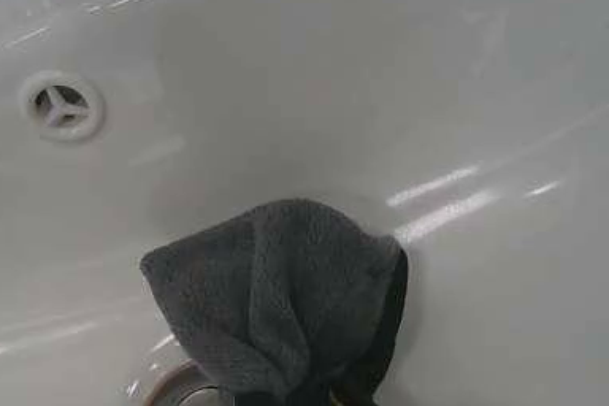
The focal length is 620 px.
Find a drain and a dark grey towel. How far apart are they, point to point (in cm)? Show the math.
Drain: at (59, 102), depth ≈ 20.0 cm
Dark grey towel: at (240, 311), depth ≈ 19.2 cm
Difference across the image ≈ 9.0 cm
Depth difference = 20.0 - 19.2 = 0.8 cm
Total distance = √(difference across the image² + depth difference²) = √(9.0² + 0.8²) = 9.0 cm
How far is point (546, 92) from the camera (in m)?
0.206
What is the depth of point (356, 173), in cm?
22.1
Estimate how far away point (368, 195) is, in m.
0.225
